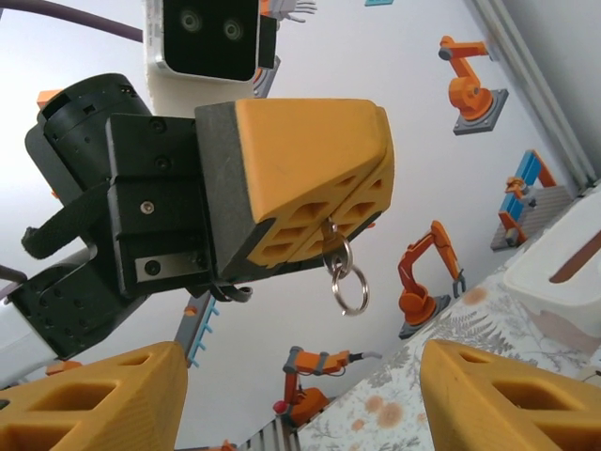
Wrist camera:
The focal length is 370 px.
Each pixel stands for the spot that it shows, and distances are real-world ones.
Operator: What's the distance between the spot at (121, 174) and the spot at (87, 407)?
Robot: 8.3 cm
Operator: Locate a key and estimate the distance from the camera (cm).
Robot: (329, 244), 12.0 cm
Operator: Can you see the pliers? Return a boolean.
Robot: false
